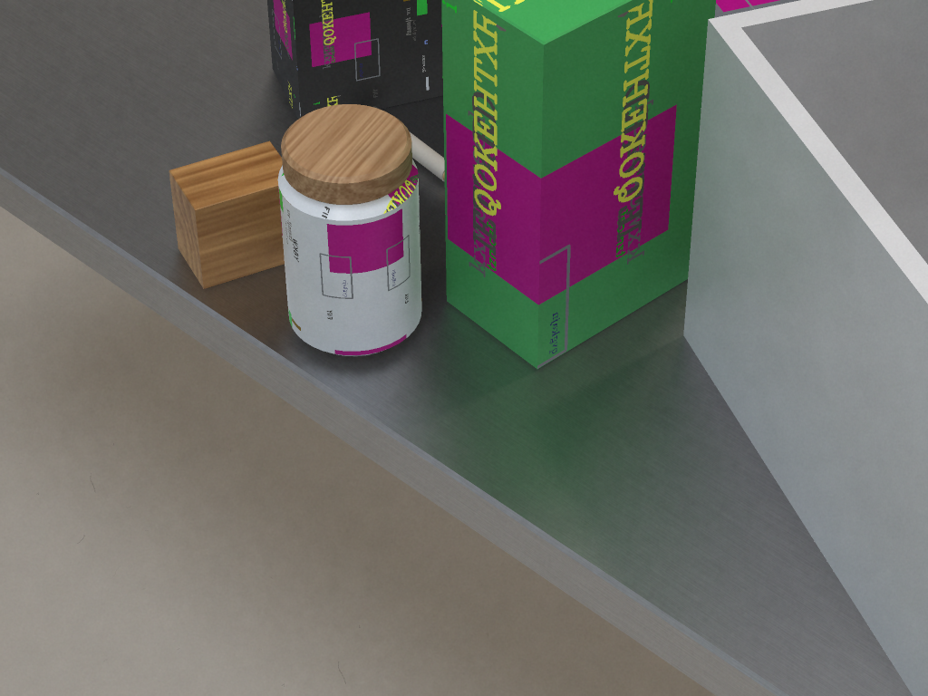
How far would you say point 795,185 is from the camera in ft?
2.80

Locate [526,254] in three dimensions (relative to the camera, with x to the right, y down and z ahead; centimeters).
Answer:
(2.7, -4.0, 95.8)

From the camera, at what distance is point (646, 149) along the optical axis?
3.162ft

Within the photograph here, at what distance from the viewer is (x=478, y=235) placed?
0.98 m

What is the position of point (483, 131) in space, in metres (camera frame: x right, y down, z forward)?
(0.008, -0.091, 0.942)

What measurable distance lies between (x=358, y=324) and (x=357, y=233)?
0.169ft

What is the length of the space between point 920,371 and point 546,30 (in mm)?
211

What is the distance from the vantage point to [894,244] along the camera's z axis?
2.598 ft

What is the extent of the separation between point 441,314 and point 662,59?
6.52 inches

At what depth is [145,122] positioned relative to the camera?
3.730 ft

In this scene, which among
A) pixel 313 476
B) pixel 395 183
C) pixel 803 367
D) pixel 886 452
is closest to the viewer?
pixel 886 452

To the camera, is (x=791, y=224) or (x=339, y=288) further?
(x=339, y=288)

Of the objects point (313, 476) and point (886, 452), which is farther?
point (313, 476)

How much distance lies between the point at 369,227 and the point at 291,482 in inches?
35.29

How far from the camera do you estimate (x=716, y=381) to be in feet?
3.23

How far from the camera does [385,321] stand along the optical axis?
0.99 meters

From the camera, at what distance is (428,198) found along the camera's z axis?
1.09m

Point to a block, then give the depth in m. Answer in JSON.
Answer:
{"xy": [229, 214], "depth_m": 1.018}
